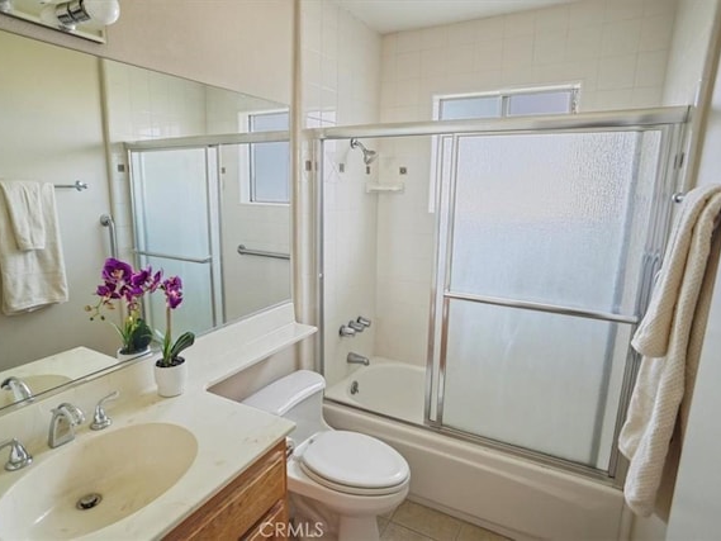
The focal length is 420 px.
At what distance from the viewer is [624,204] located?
5.64ft

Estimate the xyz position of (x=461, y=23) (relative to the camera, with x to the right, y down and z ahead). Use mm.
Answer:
(627, -1535, 2623)

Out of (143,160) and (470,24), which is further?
(470,24)

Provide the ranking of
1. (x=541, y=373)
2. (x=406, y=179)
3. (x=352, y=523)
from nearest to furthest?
(x=352, y=523), (x=541, y=373), (x=406, y=179)

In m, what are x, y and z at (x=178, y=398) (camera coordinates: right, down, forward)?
(-0.61, 0.42, 1.37)

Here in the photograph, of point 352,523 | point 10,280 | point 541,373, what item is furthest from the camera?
point 541,373

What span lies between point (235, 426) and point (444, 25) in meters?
2.63

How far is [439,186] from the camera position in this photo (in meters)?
2.06

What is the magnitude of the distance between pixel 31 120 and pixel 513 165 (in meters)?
1.76

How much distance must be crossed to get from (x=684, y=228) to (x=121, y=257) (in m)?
1.64

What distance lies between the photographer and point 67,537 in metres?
0.95

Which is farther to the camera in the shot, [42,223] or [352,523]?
[352,523]

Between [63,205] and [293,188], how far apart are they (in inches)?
42.6

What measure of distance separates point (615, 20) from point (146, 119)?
241cm

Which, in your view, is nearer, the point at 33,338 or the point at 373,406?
the point at 33,338

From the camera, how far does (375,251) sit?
10.2 feet

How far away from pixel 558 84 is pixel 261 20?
1737 mm

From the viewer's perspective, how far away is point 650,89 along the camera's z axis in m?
2.27

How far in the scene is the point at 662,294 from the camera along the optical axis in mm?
1159

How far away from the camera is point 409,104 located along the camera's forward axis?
9.46 feet

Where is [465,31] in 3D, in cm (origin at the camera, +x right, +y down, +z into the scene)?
(65, -149, 263)

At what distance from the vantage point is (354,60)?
2533mm

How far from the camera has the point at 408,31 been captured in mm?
2768
